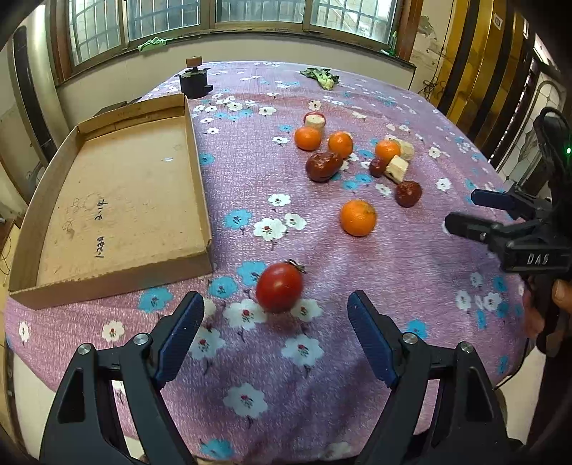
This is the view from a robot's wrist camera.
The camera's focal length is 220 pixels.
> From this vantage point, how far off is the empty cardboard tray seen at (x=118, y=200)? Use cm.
18.3 cm.
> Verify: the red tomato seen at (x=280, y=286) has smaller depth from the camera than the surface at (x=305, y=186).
Yes.
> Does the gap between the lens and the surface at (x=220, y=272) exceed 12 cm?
Yes.
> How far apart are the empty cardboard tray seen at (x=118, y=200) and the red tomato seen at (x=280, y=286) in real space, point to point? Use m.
0.184 m.
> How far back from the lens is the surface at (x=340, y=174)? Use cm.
23.9 cm.
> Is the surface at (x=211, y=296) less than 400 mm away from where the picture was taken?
Yes.
